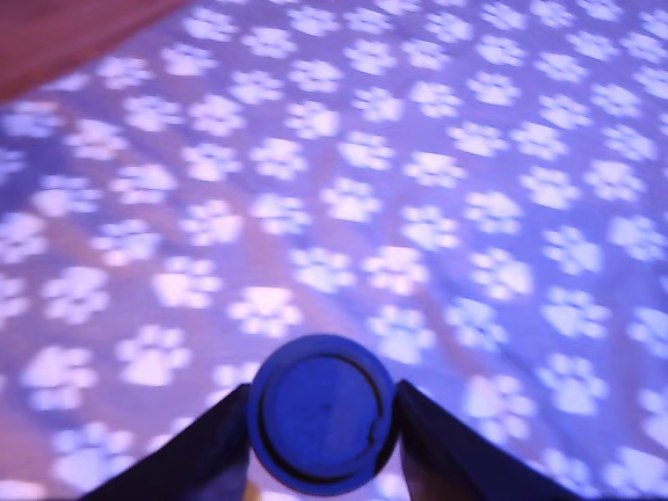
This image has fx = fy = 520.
* **the coffee capsule physical width (millimeters):** 33
* **the coffee capsule observed depth (millimeters):** 117
